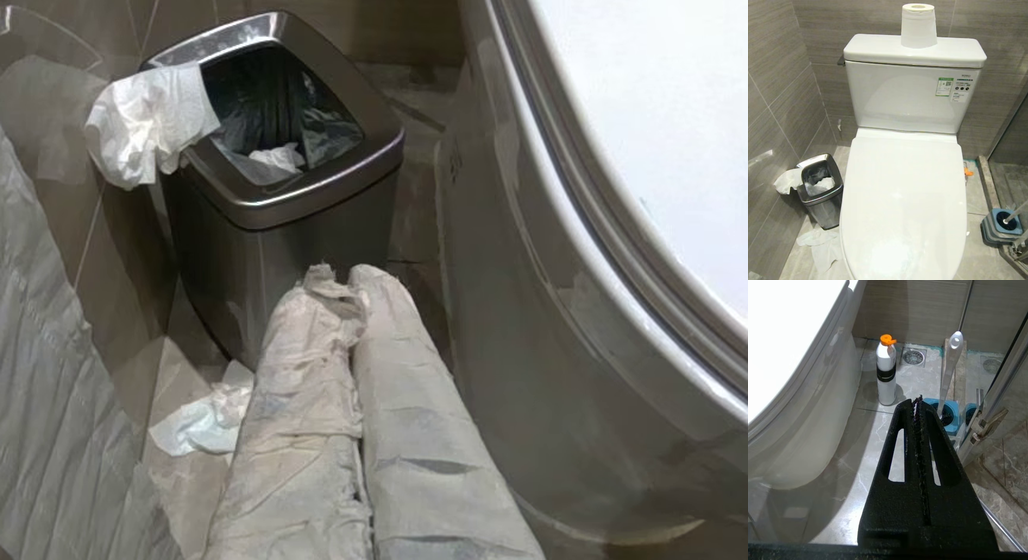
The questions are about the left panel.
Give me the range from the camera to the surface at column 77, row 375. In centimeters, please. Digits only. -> 30.7
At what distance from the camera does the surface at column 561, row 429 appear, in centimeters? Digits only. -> 63.0
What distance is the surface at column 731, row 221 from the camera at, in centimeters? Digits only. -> 41.0
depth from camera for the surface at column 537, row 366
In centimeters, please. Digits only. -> 60.6
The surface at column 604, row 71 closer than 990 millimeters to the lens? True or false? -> true
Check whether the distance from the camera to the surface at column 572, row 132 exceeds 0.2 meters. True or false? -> true
